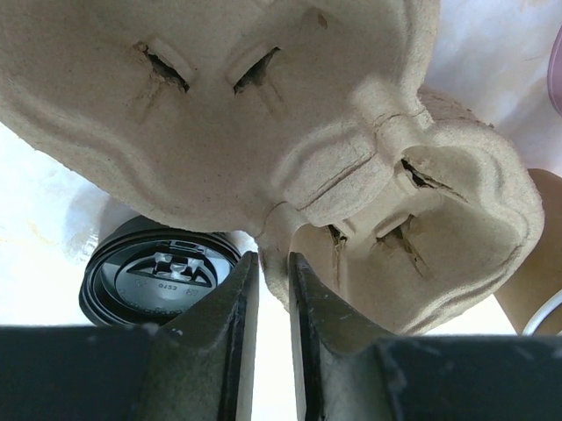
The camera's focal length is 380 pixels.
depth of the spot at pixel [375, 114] About 0.129 m from the camera.
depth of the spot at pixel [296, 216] About 0.138 m from the camera.
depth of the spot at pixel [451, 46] About 0.182 m from the camera.
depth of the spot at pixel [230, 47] About 0.158 m from the camera.
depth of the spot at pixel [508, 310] About 0.197 m from the camera.
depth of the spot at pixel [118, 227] About 0.210 m from the camera.
